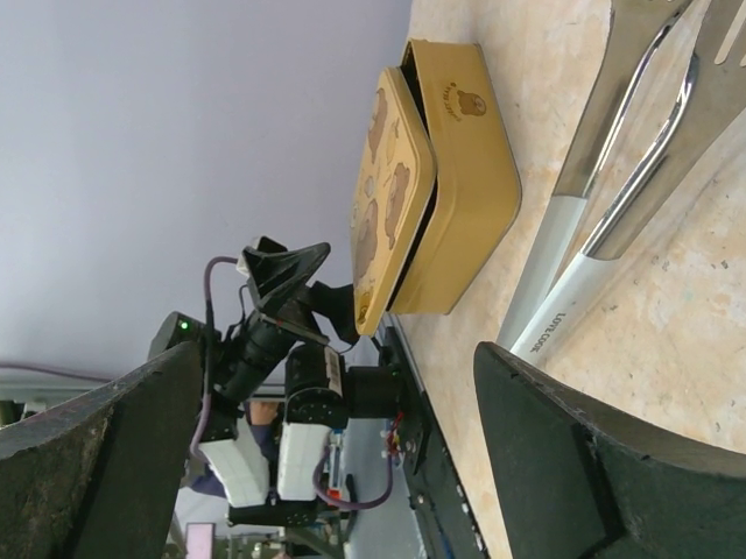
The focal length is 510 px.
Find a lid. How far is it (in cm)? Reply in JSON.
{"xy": [396, 175], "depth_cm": 39.2}
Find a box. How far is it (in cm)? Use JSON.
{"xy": [438, 195], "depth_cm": 33.3}
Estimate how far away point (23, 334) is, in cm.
87.6
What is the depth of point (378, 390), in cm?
58.3
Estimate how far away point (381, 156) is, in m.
0.449
